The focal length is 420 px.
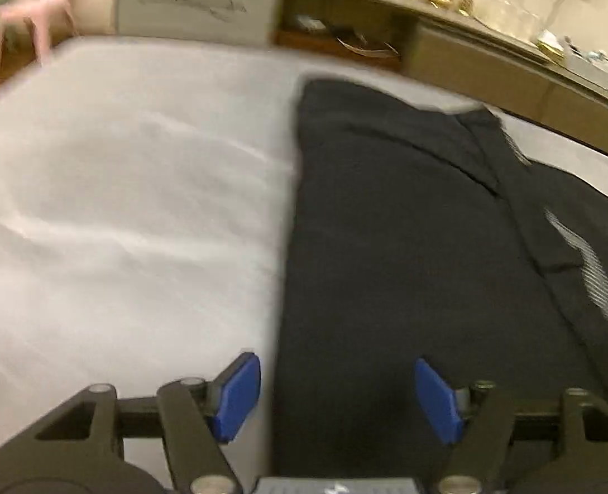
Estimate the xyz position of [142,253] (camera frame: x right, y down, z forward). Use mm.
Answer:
(-84, 2, 204)

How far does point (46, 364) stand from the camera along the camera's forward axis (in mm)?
150

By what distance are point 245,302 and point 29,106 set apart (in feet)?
0.929

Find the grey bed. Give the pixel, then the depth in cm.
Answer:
[84, 224], 21.2 cm

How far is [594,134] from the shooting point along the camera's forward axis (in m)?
1.466

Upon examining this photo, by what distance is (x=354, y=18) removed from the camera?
1.508m

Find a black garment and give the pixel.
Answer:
[391,252]

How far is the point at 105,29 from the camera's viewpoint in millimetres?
1651

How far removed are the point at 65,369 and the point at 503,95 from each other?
5.528ft

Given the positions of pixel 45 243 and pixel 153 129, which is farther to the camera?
pixel 153 129

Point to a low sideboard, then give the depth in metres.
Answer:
[201,0], 1.291 metres

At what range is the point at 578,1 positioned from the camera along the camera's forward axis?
1.396 metres

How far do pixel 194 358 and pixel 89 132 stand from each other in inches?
8.27

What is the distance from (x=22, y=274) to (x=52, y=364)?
2.31 inches

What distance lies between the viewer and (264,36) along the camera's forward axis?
1381 mm

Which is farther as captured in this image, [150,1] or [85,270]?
[150,1]

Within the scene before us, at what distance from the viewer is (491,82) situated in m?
1.401

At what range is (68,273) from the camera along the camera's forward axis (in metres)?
0.186

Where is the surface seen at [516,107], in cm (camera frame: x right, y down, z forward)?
(83.9, -57.6, 145.1)

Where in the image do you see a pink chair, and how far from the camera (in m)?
(39,0), 1.341 m
